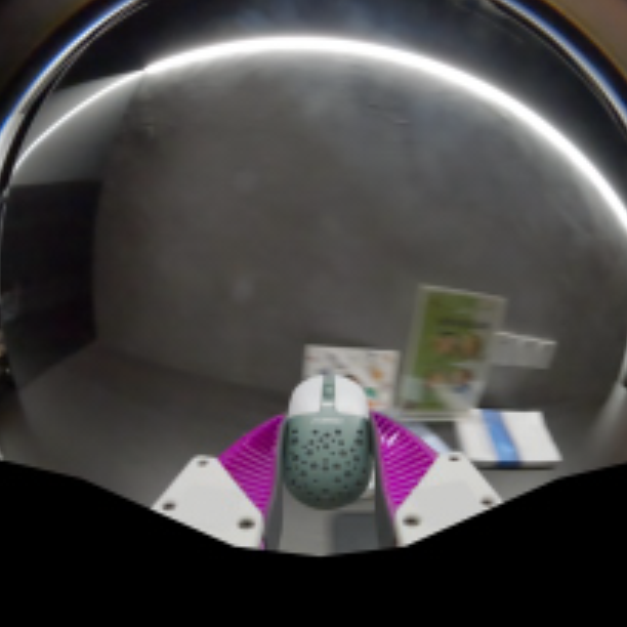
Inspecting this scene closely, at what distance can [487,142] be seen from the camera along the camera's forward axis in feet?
1.504

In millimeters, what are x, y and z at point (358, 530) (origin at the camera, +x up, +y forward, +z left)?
(-306, 280, -60)

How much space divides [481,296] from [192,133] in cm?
76.8

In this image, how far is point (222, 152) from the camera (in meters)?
0.510

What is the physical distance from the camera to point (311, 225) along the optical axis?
0.546 meters

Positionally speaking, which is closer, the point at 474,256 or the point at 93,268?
the point at 474,256

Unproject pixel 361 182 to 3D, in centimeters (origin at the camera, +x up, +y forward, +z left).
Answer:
(27.7, 51.6, -10.0)

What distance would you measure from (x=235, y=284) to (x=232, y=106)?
0.446m

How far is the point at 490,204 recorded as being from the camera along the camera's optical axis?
19.84 inches

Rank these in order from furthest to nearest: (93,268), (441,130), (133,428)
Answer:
(93,268)
(441,130)
(133,428)

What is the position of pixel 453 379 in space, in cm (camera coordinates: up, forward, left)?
(-14.9, 53.6, -31.4)

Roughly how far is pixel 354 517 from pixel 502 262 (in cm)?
63.4

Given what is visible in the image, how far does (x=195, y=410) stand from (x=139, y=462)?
191mm

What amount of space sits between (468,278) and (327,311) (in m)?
0.344

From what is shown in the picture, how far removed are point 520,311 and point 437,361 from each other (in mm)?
313

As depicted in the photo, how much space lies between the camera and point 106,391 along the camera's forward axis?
0.454 metres

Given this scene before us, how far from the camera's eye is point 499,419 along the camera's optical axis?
0.530m

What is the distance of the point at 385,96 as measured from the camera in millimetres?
451

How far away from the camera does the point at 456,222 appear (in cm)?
52.3

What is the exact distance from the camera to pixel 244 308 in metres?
0.597

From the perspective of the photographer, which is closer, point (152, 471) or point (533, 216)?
point (152, 471)

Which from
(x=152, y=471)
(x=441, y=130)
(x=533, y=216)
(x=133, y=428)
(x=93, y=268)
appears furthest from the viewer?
(x=93, y=268)
